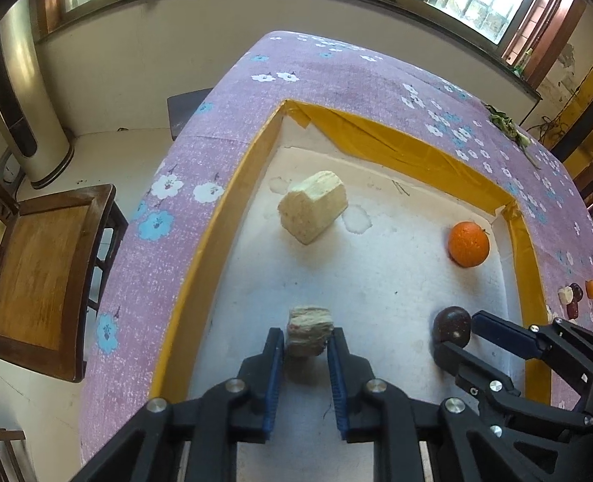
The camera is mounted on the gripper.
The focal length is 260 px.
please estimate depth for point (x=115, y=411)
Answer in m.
Point (x=115, y=411) sits about 0.090 m away.

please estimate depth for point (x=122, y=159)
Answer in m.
Point (x=122, y=159) sits about 1.150 m away.

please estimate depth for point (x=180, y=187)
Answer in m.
Point (x=180, y=187) sits about 0.165 m away.

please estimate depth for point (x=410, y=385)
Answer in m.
Point (x=410, y=385) sits about 0.123 m away.

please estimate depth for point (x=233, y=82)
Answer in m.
Point (x=233, y=82) sits about 0.252 m away.

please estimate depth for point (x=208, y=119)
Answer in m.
Point (x=208, y=119) sits about 0.209 m away.

